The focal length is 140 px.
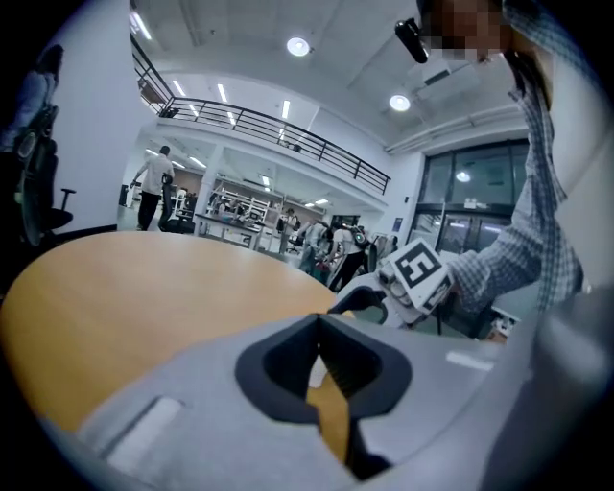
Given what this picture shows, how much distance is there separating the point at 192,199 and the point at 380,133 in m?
5.612

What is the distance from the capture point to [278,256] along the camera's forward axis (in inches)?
132.70

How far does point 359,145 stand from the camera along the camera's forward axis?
332.7 centimetres

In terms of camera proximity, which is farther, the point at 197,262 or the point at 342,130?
the point at 342,130

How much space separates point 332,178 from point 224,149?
8.274 ft

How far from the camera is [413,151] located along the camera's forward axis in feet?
9.651

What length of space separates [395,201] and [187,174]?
6.757 m

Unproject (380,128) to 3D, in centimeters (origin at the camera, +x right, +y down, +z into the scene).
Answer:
(198.2, -321.5, 314.2)

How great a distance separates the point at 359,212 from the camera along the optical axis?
4604 millimetres

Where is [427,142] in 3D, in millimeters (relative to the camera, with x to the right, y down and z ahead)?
(2854, -2445, 2470)

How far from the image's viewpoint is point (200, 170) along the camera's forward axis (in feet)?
13.467

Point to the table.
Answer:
(125, 288)

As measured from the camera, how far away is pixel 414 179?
2.897 meters

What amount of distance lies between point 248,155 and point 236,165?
115.5 centimetres

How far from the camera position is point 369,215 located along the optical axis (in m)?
4.171

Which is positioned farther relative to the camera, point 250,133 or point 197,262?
point 250,133

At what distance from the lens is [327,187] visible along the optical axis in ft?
11.262

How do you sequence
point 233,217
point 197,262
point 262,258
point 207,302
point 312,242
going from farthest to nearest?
point 312,242 > point 233,217 > point 262,258 > point 197,262 > point 207,302
